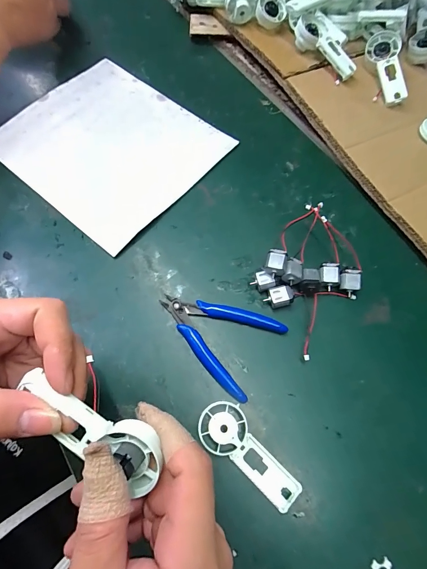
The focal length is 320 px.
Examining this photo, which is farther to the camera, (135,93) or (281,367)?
(135,93)

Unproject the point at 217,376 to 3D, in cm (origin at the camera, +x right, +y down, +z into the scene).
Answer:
(0.4, 8.2, 28.1)

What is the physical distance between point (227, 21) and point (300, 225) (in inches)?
12.92

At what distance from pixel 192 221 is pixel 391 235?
216mm

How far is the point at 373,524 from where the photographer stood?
246mm

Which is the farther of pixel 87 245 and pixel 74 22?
pixel 74 22

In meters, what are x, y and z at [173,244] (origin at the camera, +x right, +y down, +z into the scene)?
(-0.043, -0.043, 0.338)

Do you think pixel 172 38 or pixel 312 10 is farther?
pixel 172 38

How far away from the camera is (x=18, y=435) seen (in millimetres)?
167

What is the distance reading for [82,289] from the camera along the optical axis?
0.319 meters

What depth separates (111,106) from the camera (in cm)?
41.6

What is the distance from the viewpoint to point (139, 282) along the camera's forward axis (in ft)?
1.055

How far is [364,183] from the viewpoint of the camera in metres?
0.353

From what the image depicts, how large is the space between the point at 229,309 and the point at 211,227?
0.098 metres

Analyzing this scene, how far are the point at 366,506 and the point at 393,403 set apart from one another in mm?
85

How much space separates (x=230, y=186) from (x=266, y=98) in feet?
0.514

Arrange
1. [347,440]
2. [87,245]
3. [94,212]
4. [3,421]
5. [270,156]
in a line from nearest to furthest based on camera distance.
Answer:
[3,421] < [347,440] < [87,245] < [270,156] < [94,212]

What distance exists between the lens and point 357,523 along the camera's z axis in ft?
0.806

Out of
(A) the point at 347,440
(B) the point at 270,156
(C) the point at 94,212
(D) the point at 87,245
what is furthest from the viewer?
(C) the point at 94,212

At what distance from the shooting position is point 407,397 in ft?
0.923

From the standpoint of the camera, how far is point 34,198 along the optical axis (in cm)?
35.8

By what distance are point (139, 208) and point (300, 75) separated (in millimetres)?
270

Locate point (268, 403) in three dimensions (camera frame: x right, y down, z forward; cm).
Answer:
(4.8, 10.5, 27.8)
